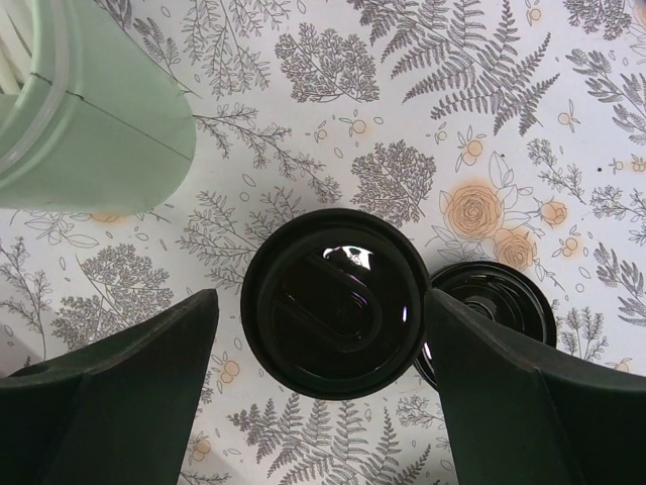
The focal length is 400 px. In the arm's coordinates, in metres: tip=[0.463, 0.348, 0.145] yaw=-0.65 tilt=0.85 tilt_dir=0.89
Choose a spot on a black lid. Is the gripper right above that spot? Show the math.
Black lid: at (335, 287)
Going straight down, the gripper lands at: (318, 290)
Error right in the image ≈ 0.007 m
Error up in the image ≈ 0.002 m
Image right, in the arm's axes = (cos(yaw), sin(yaw)) = (cos(-0.65), sin(-0.65)) = (0.796, -0.605)
Image up, in the arm's axes = (-sin(yaw), cos(yaw)) = (0.605, 0.796)
Move = error right × image right + error up × image up = 0.007 × (0.796, -0.605) + 0.002 × (0.605, 0.796) = (0.007, -0.003) m
New position = tip + move = (0.463, 0.348) + (0.007, -0.003) = (0.470, 0.345) m
Distance to move = √(0.007² + (-0.003)²) = 0.008 m
Lined up (within 0.02 m)? 0.008 < 0.02, so yes
